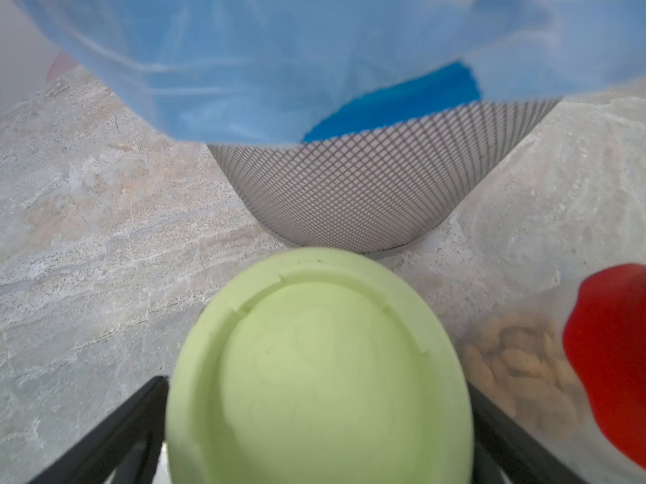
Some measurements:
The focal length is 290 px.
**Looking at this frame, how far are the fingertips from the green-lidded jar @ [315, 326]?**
Roughly 0.027 m.

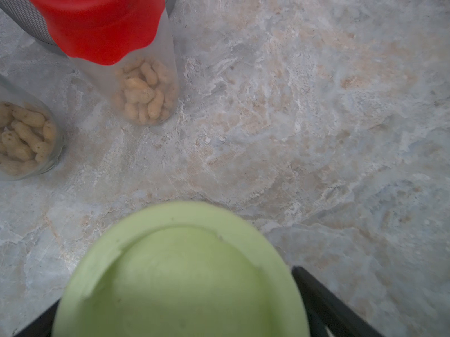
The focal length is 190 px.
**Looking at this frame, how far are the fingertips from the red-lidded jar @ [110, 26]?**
Roughly 0.129 m.

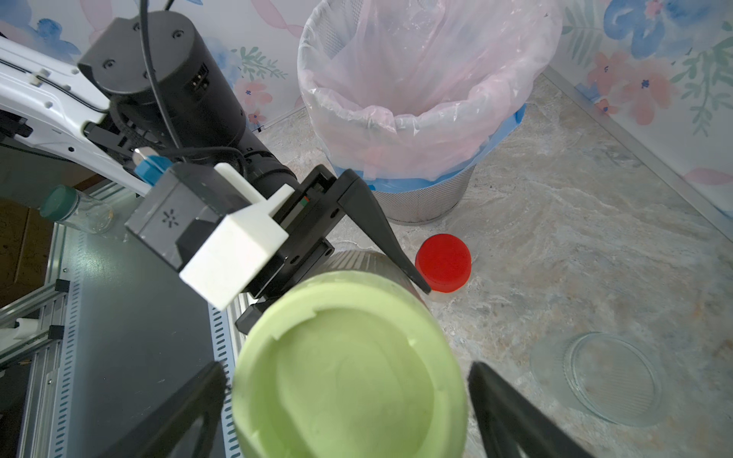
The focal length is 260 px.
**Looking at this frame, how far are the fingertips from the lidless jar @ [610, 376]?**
Roughly 0.322 m.

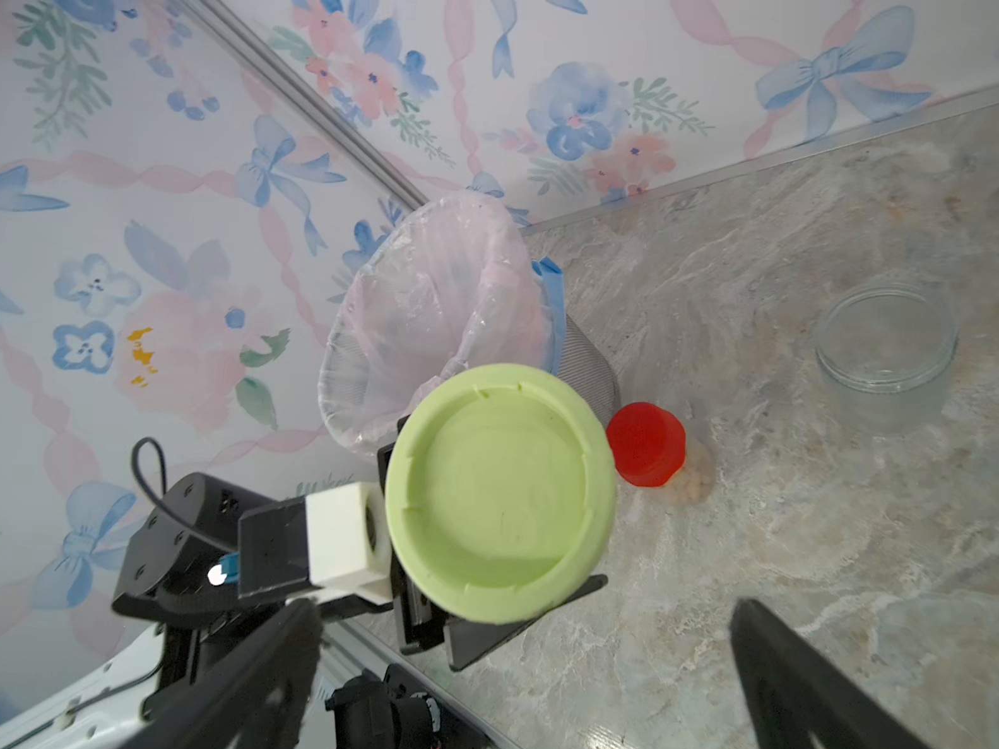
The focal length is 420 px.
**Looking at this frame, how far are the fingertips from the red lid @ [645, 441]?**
Roughly 0.306 m.

